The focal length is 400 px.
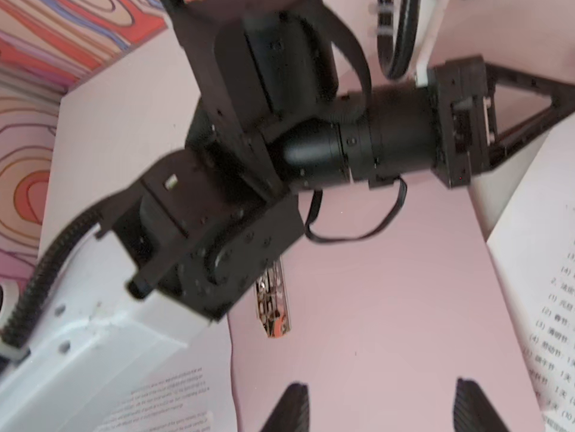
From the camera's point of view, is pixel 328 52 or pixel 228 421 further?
pixel 228 421

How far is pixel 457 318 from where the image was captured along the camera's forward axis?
0.964 ft

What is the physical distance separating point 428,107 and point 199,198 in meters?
0.138

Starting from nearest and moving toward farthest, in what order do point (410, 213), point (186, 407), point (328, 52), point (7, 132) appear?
1. point (328, 52)
2. point (410, 213)
3. point (186, 407)
4. point (7, 132)

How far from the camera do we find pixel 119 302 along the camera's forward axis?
22.3 centimetres

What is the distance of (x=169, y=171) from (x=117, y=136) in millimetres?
496

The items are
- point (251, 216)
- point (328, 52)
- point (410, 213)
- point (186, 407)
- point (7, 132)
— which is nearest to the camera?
point (328, 52)

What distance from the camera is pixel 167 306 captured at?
228mm

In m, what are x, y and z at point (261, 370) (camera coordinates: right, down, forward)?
(-0.020, 0.137, 0.417)

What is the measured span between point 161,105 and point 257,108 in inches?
18.24

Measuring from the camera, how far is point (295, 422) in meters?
0.085

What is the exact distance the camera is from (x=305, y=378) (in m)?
0.382

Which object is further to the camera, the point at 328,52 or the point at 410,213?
the point at 410,213

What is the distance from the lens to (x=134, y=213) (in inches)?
9.72

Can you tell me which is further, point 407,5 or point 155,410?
point 155,410

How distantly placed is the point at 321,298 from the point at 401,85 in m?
0.212

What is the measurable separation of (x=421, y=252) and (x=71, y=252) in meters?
0.235

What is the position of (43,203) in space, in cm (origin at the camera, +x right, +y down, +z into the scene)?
(-42.8, -2.8, 85.1)

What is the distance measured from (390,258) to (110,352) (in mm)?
208

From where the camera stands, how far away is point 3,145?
82.2 cm

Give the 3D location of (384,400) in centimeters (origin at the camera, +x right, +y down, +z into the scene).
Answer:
(8.0, 13.8, 32.7)

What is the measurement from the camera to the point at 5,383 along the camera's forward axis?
0.233 metres

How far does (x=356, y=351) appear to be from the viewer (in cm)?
35.0
